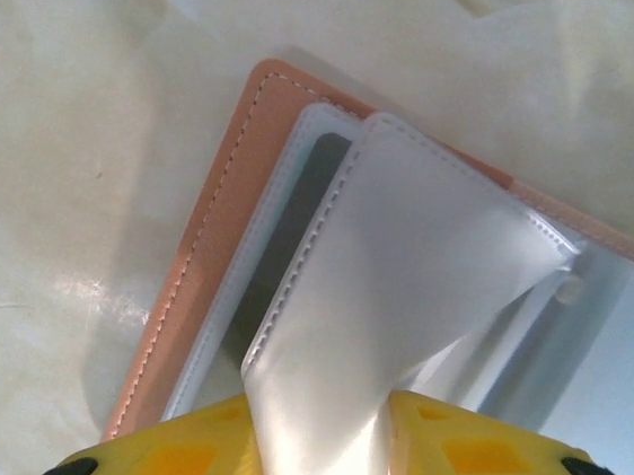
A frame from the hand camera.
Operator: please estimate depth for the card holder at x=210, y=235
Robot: Approximately 0.10 meters.
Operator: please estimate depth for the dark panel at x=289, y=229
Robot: Approximately 0.09 meters.
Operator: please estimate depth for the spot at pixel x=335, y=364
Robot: Approximately 0.09 meters.
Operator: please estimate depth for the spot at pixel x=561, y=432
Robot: Approximately 0.10 meters.
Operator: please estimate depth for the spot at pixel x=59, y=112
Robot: Approximately 0.10 meters.
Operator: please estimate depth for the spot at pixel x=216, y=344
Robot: Approximately 0.10 meters.
